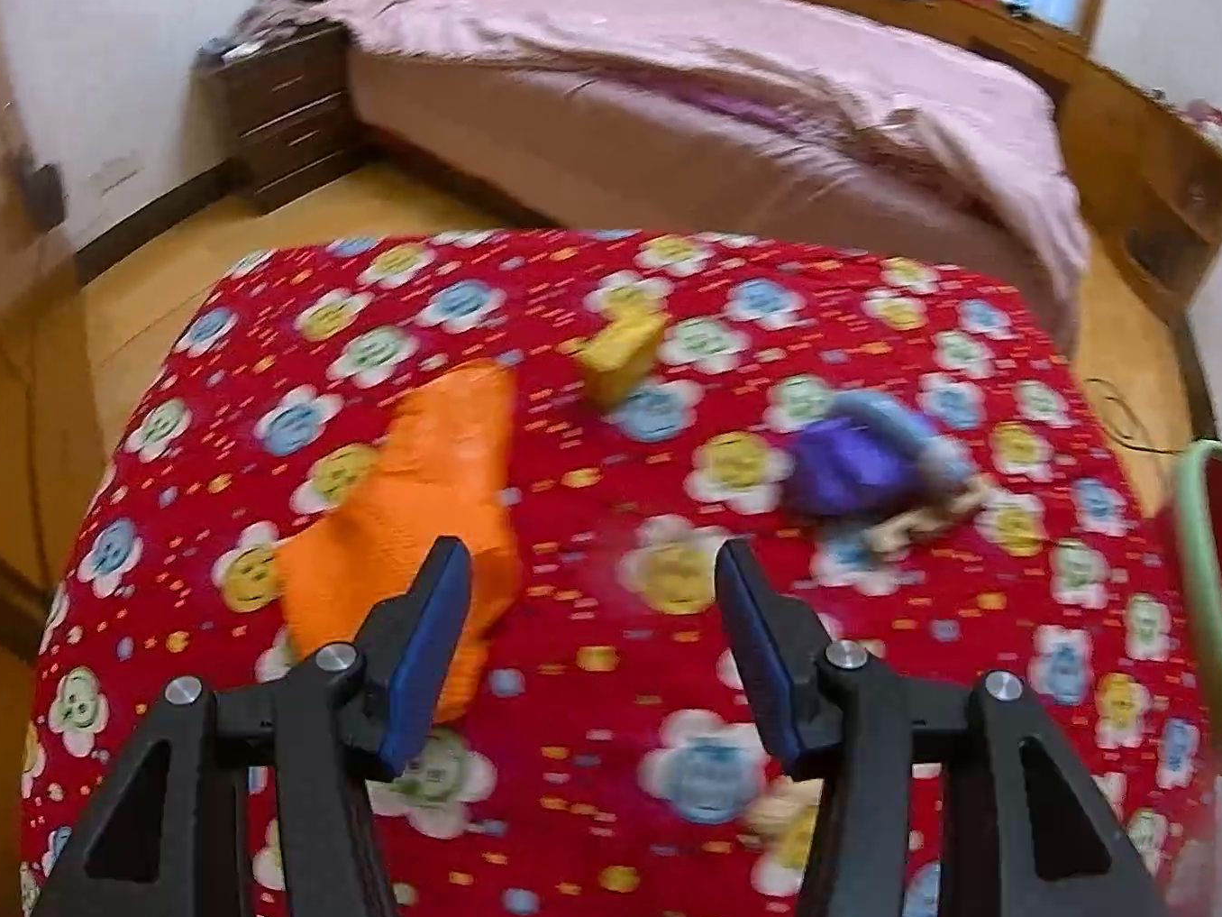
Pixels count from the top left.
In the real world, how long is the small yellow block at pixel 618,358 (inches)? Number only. 1.9
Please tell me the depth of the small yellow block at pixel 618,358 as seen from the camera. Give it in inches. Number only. 8.7
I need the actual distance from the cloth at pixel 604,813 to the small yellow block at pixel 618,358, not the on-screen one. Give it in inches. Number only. 6.5
